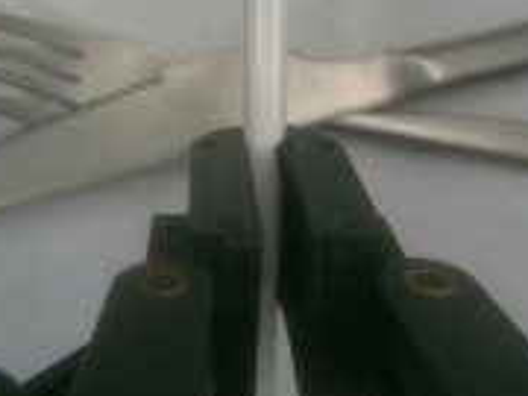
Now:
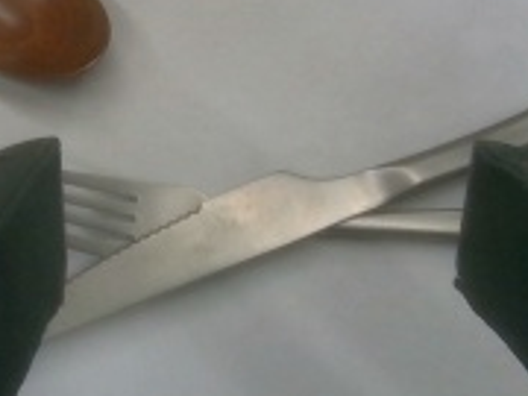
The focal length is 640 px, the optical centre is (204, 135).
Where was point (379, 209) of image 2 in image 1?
[386, 107]
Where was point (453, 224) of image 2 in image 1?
[471, 137]
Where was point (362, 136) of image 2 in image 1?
[379, 8]
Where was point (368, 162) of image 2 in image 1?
[381, 44]
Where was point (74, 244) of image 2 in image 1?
[1, 104]
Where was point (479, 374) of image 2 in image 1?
hidden
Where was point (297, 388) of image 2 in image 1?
hidden
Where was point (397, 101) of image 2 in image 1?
out of view
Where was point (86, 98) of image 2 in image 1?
out of view
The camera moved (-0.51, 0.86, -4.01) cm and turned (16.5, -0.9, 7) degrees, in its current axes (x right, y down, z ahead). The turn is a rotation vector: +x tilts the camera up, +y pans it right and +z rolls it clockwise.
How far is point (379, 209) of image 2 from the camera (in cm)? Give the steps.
In image 1: (386, 107)
Lens distortion: small
Corrected for the turn = (386, 107) rotated by (-16.5, 0.9, -7) degrees = (408, 271)
Disparity in y = 271 - 209 = 62 px
Pixels from centre = 271 - 135 = 136 px
Depth = (focal length * move down - pixels from centre * move ahead) / disparity = (640 * 0.86 - 136 * (-4.01)) / 62 = (550.4 - (-545.36)) / 62 = 1095.76 / 62 = 17.7 cm
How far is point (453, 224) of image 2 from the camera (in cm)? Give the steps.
In image 1: (471, 137)
Lens distortion: small
Corrected for the turn = (471, 137) rotated by (-16.5, 0.9, -7) degrees = (503, 291)
Disparity in y = 291 - 224 = 67 px
Pixels from centre = 291 - 135 = 156 px
Depth = (focal length * move down - pixels from centre * move ahead) / disparity = (640 * 0.86 - 156 * (-4.01)) / 67 = (550.4 - (-625.56)) / 67 = 1175.96 / 67 = 17.6 cm
